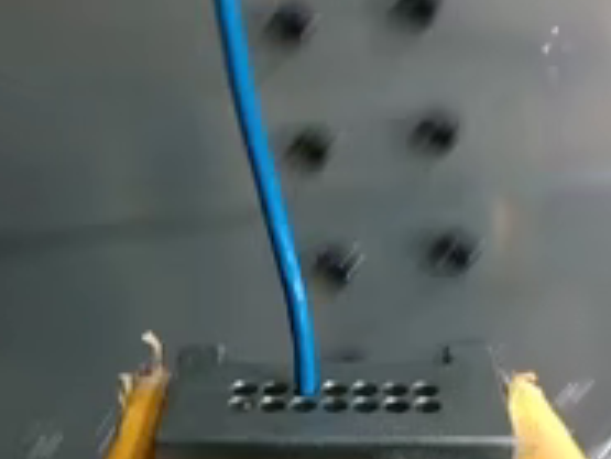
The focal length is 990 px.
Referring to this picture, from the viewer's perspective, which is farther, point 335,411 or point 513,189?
point 513,189

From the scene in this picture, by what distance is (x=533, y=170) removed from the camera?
9.28 inches

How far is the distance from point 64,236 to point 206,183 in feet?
0.131

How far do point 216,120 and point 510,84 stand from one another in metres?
0.071

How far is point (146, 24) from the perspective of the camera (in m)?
0.242

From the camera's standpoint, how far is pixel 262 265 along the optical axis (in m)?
0.249

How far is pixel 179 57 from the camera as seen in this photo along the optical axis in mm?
243

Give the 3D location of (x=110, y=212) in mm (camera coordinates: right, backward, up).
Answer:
(-49, -252, 4)

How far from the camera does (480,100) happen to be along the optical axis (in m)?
0.235

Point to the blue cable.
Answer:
(259, 137)

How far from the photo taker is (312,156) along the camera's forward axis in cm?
24.2

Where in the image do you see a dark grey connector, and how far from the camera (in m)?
(338, 414), 0.114 m

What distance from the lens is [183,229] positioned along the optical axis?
25.0cm

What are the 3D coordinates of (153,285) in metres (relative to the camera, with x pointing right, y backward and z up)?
(-0.039, -0.254, -0.014)

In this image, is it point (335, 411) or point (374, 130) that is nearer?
point (335, 411)

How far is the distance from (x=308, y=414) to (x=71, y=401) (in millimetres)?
163

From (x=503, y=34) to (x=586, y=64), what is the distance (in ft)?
0.066

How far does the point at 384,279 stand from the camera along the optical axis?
245mm
